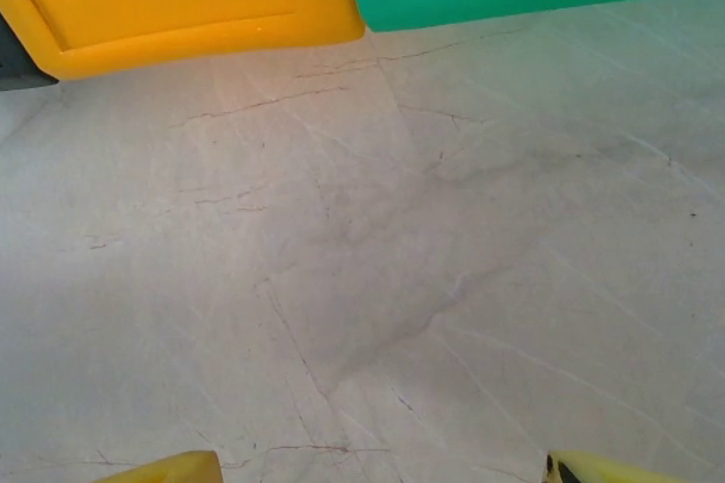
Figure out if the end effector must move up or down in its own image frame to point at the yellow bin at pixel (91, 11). up
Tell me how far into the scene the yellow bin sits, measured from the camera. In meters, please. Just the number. 0.168
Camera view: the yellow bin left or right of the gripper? left
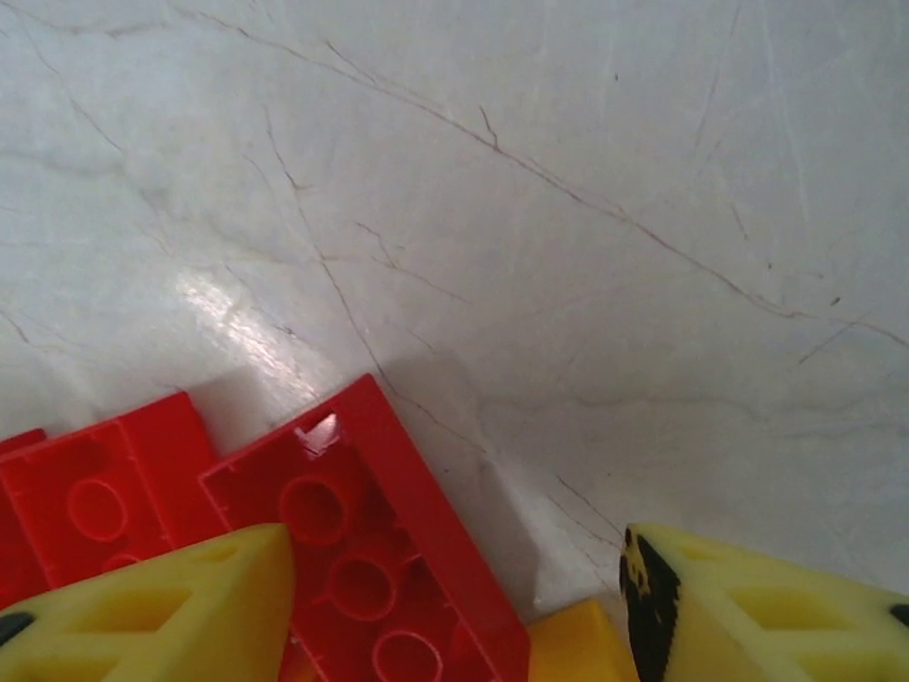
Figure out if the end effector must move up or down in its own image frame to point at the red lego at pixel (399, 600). down
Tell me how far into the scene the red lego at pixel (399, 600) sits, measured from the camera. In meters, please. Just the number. 0.101
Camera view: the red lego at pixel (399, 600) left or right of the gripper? left
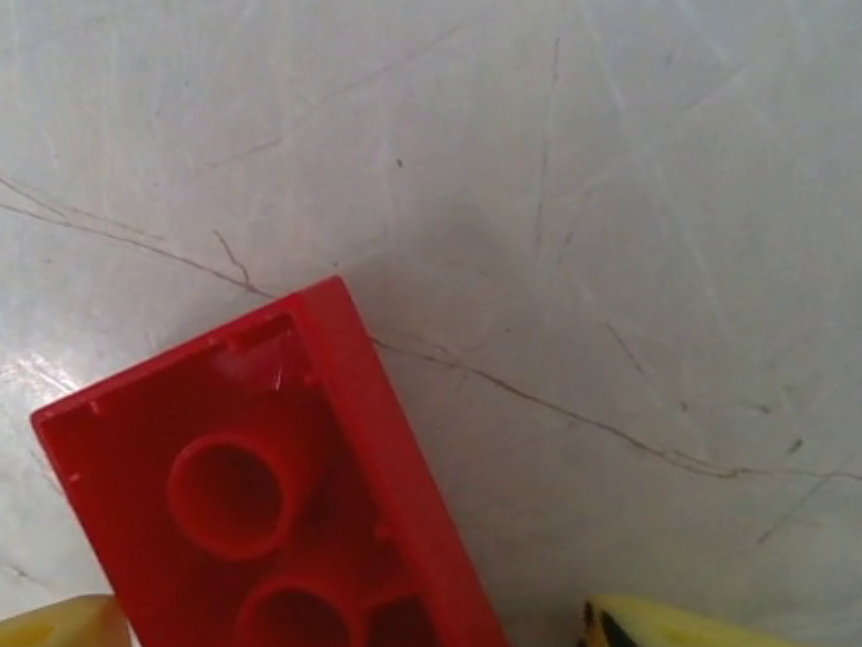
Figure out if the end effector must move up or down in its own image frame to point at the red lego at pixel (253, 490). up
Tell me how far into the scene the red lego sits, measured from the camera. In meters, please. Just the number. 0.084
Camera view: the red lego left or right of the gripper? left
